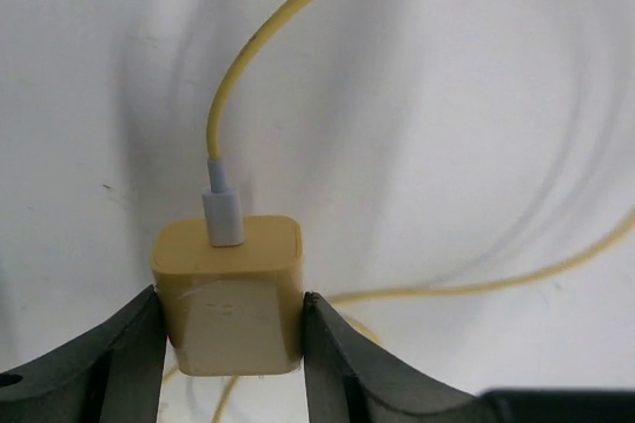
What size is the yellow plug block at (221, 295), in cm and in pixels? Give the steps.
True size ~ 3.9 cm
Endpoints: (160, 297), (301, 294)
Size in the image = sqrt((301 - 160)**2 + (297 - 294)**2) = 141 px
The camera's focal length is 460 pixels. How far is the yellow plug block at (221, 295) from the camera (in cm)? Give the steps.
Distance = focal length * true size / size in the image = 460 * 3.9 / 141 = 12.7 cm
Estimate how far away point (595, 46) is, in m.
0.16
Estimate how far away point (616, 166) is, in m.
0.19
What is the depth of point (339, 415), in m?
0.08
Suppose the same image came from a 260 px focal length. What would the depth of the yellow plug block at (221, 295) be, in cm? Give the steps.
Distance = focal length * true size / size in the image = 260 * 3.9 / 141 = 7.2 cm
